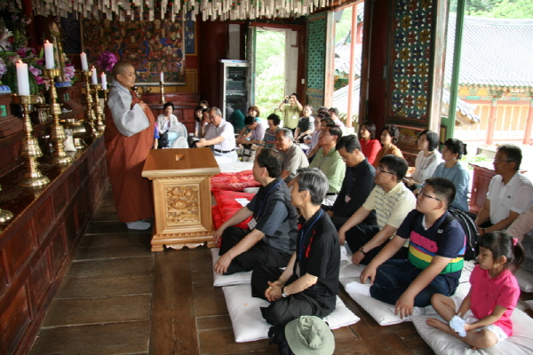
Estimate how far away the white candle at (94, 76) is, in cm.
499.6
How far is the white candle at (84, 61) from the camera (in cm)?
402.3
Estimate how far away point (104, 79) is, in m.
4.391
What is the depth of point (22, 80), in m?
2.154
